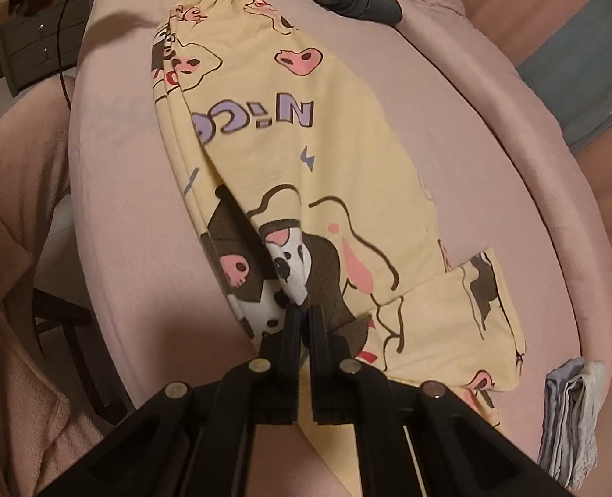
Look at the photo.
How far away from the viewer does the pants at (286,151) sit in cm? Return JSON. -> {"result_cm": 16.4}
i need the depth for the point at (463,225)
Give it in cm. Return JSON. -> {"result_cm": 25.6}
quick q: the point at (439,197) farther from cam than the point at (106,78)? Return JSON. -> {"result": true}
